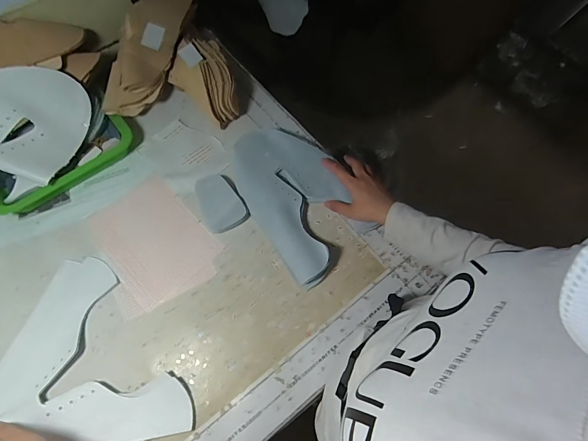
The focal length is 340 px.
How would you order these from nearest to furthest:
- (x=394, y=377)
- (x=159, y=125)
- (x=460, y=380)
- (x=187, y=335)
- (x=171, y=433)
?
(x=460, y=380), (x=394, y=377), (x=171, y=433), (x=187, y=335), (x=159, y=125)

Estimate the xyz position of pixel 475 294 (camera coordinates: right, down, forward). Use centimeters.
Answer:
(13.6, 5.5, 25.0)

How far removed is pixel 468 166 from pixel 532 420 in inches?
72.84

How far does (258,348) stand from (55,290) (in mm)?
338

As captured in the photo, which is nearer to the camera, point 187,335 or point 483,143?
point 187,335

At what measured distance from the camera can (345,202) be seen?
22.92 inches

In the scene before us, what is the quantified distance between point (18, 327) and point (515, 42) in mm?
2373

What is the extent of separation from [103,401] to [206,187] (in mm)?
348

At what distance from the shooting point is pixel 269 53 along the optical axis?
1563mm

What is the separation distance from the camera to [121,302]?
0.541 m

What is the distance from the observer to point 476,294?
0.249 meters

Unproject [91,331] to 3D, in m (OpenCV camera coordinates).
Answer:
(-0.308, 0.169, 0.523)

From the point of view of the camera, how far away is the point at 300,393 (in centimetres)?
48.1

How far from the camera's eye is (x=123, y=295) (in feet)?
1.790

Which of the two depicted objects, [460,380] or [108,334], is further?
[108,334]

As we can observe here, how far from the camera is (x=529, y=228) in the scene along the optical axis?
2004mm

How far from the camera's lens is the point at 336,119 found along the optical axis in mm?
1763

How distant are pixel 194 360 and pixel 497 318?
0.425 meters

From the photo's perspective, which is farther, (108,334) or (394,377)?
(108,334)

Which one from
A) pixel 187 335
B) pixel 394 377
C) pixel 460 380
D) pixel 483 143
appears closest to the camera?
pixel 460 380

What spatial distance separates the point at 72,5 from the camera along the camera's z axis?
2.002 ft

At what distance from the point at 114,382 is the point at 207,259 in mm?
219

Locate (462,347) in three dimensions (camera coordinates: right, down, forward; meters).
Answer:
(0.111, 0.084, 0.220)
